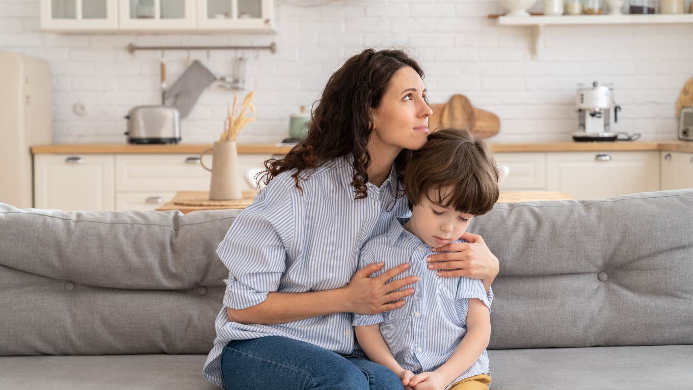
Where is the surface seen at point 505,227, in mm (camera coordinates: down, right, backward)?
(82, 404, -1806)

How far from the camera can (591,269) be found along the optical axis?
1.82 meters

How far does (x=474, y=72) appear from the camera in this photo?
15.8 ft

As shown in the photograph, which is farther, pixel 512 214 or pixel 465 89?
pixel 465 89

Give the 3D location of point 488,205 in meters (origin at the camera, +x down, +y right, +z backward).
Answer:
(0.02, 0.30, -1.48)

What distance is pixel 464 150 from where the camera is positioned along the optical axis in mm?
1501

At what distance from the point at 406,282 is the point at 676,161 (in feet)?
10.3

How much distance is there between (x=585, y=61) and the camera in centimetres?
480

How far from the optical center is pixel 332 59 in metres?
4.81

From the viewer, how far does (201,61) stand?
4867mm

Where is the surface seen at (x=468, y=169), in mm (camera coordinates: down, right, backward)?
(-53, 252, -1472)

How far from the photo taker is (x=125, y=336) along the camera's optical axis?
1.78m

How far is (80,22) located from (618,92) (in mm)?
3568

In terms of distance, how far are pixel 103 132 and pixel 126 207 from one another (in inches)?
31.5

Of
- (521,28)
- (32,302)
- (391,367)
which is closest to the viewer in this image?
(391,367)

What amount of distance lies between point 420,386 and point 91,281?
0.89 metres

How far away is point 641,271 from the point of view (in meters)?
1.81

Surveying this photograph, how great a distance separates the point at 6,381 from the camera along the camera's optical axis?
5.20 feet

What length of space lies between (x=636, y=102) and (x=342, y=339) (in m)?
3.92

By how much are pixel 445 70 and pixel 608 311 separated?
3206mm

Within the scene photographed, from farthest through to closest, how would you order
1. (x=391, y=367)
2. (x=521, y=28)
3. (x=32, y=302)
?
(x=521, y=28) > (x=32, y=302) > (x=391, y=367)

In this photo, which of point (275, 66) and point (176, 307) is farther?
point (275, 66)

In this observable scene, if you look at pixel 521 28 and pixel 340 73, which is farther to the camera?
pixel 521 28
